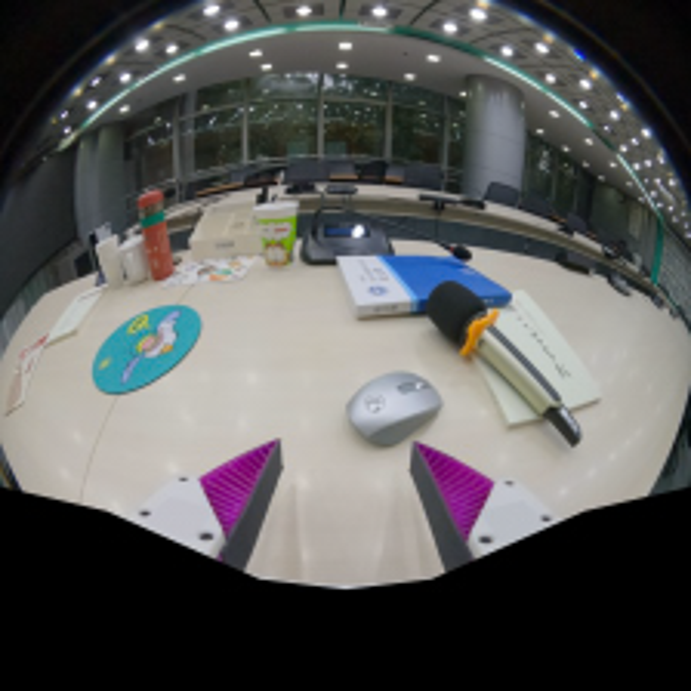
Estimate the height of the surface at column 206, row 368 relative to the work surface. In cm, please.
0.0
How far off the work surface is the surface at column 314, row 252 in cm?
2.5
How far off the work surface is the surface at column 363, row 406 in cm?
2.9
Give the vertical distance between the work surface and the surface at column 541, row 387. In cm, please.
4.1
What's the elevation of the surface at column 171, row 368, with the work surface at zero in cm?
0.0
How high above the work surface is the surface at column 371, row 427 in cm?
2.4
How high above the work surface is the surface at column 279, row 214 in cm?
12.2
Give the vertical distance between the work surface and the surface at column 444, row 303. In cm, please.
5.7
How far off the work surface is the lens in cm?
22.0
